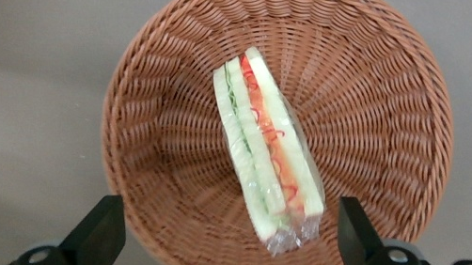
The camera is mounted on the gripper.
The three-part move needed to put the fingertips on the basket weave is 102 mm right, 33 mm up and 178 mm forward.
